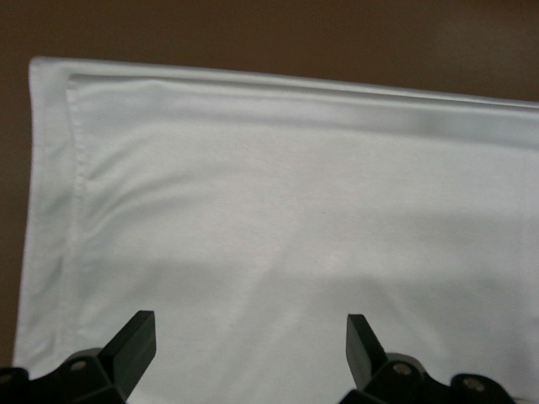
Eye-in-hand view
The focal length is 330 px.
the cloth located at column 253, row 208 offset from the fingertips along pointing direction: 6 in.
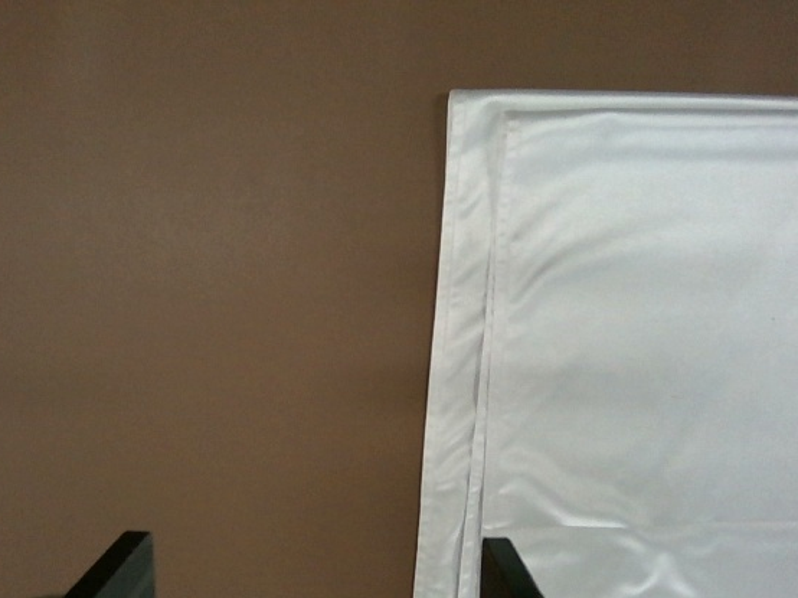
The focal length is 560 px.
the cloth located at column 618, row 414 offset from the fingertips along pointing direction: 13 in.
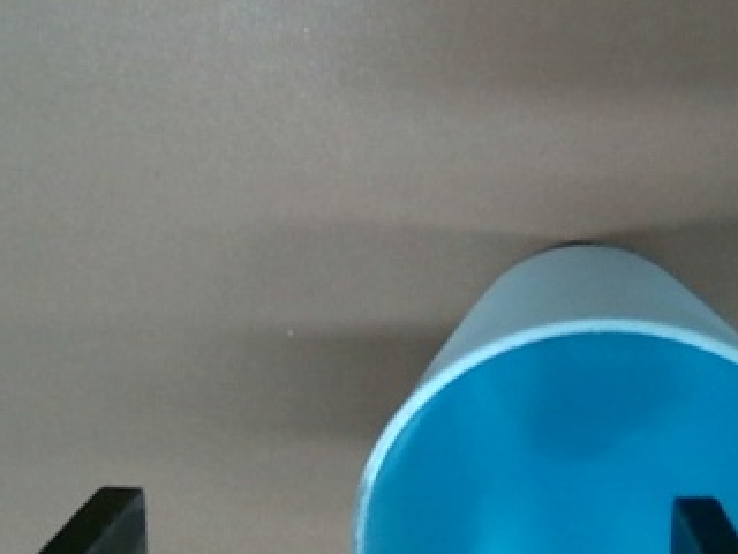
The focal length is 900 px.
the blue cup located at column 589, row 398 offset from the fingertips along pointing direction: 2 in.
